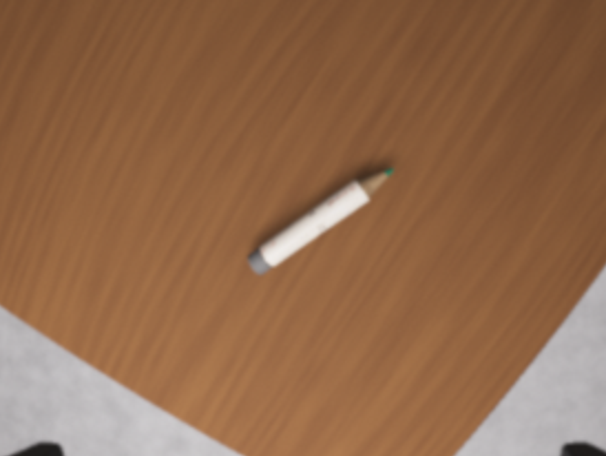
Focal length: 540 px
Camera-to-marker at pixel (x=315, y=222) range?
Answer:
34.4 cm.
the depth at the surface at (x=124, y=297)?
Answer:
38.3 cm.
Work out how far the surface at (x=434, y=69) is from the camera's viewpoint.
Answer:
33.6 cm.
is the surface at (x=78, y=399) closer than 79 cm to the camera
Yes or no?
Answer:
No.
